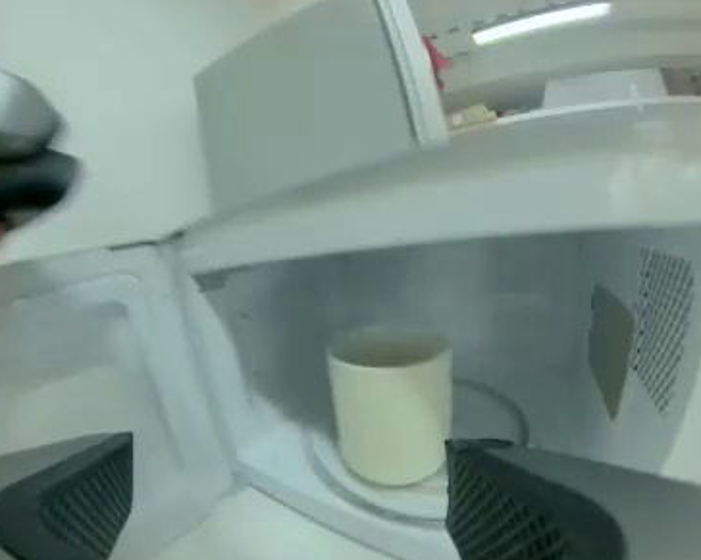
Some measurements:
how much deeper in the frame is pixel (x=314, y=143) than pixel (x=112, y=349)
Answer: 40.3 cm
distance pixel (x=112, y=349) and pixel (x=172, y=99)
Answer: 81.7 cm
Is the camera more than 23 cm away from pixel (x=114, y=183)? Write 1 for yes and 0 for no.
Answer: 1
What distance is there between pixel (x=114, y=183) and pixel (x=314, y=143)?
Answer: 46.6 cm
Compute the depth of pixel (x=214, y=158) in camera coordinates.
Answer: 64.0 cm
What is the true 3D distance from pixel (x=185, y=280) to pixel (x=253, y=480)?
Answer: 20.6 cm
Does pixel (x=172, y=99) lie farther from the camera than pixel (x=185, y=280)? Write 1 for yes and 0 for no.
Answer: 1
